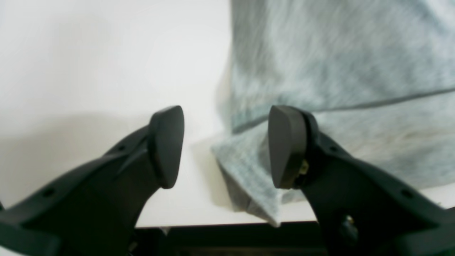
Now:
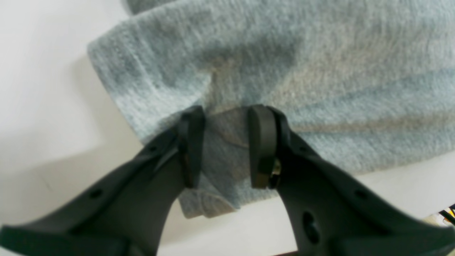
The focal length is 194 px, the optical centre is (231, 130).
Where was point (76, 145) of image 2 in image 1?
hidden
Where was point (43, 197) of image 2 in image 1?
hidden
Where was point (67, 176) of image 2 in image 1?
hidden
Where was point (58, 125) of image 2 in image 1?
[146, 106]
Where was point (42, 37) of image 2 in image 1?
[158, 46]
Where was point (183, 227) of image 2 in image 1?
[214, 203]
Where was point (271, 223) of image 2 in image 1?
[281, 212]
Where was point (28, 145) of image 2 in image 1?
[117, 115]
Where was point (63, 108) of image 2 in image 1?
[155, 95]
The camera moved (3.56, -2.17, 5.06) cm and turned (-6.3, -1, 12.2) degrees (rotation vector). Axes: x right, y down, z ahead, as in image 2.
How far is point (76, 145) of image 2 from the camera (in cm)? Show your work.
In image 1: hidden, so can't triangulate
Depth by eye ≈ 13.2 cm
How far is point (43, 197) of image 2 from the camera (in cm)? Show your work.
In image 1: hidden, so can't triangulate
Depth by eye ≈ 14.6 cm
